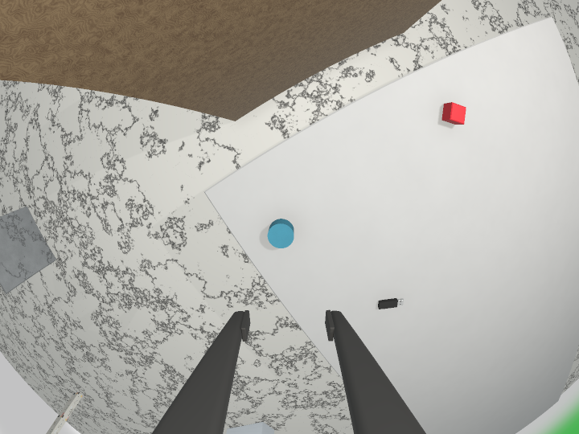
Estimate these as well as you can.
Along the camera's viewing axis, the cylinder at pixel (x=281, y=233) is 38.1cm out.
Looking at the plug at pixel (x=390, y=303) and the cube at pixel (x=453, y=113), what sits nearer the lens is the cube.
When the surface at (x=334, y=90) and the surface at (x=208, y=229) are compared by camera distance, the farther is the surface at (x=208, y=229).
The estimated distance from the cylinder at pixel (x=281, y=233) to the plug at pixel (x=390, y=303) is 23.2cm.
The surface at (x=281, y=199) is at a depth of 39.1cm.
